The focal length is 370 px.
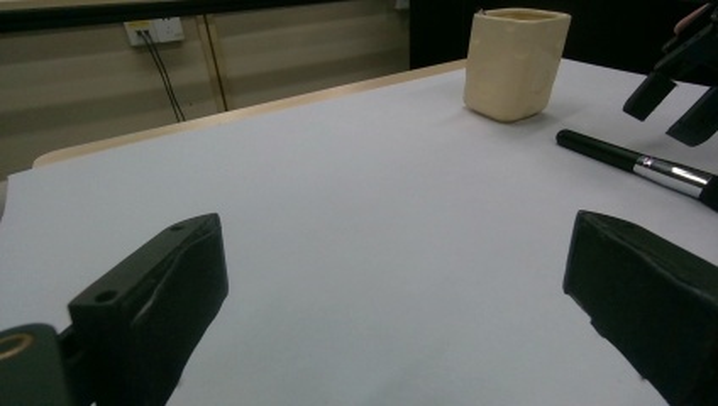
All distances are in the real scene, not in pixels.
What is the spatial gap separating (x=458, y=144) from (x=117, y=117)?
1307mm

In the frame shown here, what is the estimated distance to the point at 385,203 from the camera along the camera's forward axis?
0.295m

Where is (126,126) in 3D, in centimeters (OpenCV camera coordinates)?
(-82.3, -27.4, 128.8)

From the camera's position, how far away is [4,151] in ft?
3.697

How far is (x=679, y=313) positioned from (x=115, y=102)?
151.3cm

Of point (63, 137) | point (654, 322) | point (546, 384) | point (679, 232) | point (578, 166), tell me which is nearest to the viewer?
point (654, 322)

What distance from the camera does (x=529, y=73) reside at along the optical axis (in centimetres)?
38.7

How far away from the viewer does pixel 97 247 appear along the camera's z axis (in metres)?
0.259

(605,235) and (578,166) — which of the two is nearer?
(605,235)

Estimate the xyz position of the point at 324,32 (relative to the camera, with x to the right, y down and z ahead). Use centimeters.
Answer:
(-14.9, -72.2, 154.8)

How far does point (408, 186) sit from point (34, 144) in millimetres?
1379

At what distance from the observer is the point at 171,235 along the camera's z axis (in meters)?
0.077

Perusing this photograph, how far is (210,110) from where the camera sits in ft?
4.773

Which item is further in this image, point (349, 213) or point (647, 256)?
point (349, 213)

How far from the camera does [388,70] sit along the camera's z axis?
1.826 m

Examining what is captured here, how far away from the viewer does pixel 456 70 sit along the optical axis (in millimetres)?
600

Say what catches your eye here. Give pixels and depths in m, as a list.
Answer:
- cup (515,65): 0.380 m
- brush (632,159): 0.322 m

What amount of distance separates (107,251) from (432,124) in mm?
334
